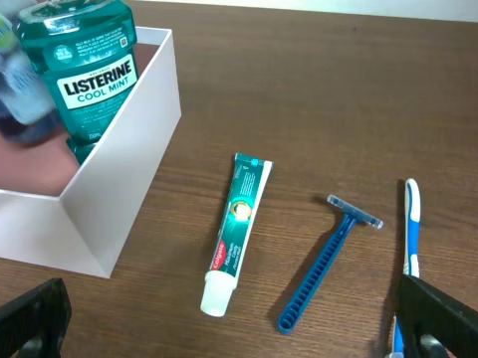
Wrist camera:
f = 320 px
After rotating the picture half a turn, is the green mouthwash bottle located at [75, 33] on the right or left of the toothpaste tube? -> right
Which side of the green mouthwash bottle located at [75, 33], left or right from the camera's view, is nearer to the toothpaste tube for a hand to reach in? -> right
